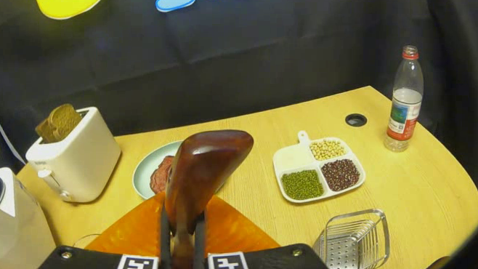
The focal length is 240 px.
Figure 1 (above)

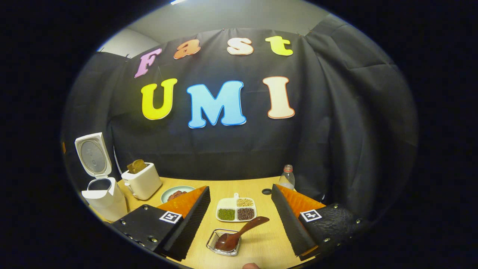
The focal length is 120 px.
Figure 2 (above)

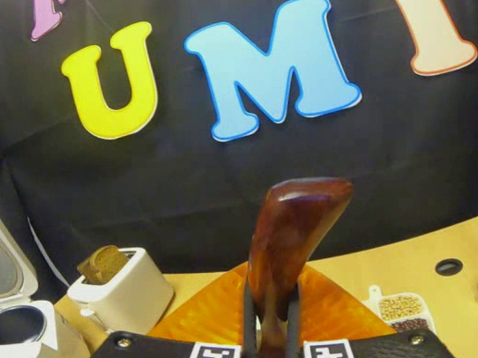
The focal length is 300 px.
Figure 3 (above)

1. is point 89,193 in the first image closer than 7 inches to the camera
No
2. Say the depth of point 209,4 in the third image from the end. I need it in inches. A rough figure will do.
Approx. 21 inches
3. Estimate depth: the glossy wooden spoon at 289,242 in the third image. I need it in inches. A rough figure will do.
Approx. 4 inches
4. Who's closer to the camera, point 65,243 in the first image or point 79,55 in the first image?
Point 65,243 in the first image
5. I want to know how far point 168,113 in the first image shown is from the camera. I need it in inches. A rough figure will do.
Approx. 27 inches
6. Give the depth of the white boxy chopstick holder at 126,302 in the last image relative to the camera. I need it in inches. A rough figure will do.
Approx. 20 inches
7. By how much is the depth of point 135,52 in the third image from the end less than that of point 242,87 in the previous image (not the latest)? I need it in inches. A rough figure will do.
4 inches
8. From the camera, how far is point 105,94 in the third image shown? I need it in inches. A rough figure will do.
Approx. 29 inches
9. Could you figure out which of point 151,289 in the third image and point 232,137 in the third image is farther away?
Point 232,137 in the third image
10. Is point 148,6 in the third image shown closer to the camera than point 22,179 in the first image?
No
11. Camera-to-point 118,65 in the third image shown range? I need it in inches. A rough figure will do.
Approx. 27 inches
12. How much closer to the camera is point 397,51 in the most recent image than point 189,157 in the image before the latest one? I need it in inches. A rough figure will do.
7 inches
